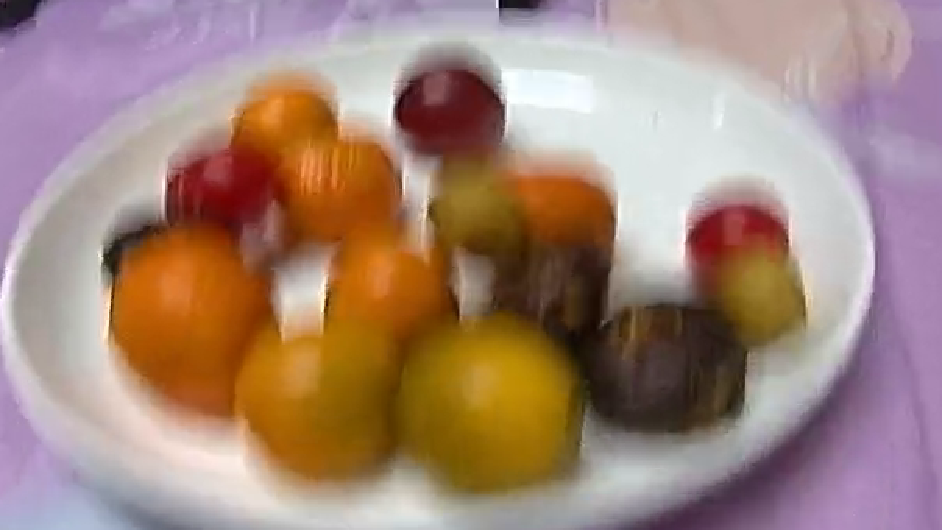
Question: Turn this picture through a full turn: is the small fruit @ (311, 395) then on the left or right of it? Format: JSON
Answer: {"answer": "left"}

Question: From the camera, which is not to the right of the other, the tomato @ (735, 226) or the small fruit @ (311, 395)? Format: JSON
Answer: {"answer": "the small fruit"}

